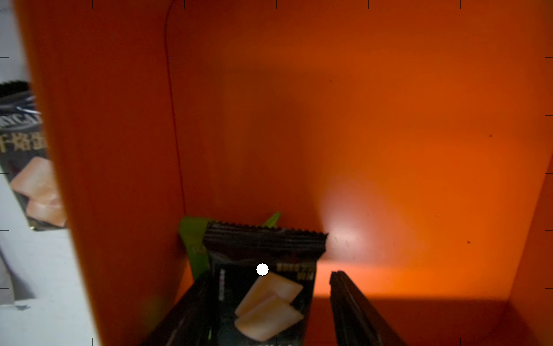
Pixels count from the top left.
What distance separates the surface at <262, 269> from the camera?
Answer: Approx. 73 millimeters
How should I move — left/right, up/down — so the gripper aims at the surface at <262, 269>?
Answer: Left by 4 millimeters, up by 24 millimeters
